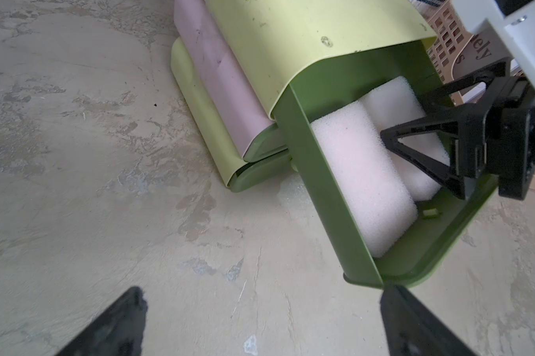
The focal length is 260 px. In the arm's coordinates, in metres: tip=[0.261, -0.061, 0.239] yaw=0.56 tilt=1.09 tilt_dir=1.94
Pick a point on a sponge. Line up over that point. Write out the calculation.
Sponge: at (373, 190)
Spot straight below the gripper: (193, 325)
Error right in the image ≈ 0.114 m
Error up in the image ≈ 0.084 m
Image right, in the arm's axes = (cos(yaw), sin(yaw)) = (cos(0.56), sin(0.56)) = (0.847, 0.531)
Image up, in the arm's axes = (-sin(yaw), cos(yaw)) = (-0.531, 0.847)
Move = error right × image right + error up × image up = 0.114 × (0.847, 0.531) + 0.084 × (-0.531, 0.847) = (0.052, 0.132) m
Target = tip + move = (0.261, -0.061) + (0.052, 0.132) = (0.313, 0.071) m
Distance to move = √(0.052² + 0.132²) = 0.142 m
Lined up before the move (within 0.02 m)? 0.142 ≥ 0.02, so no
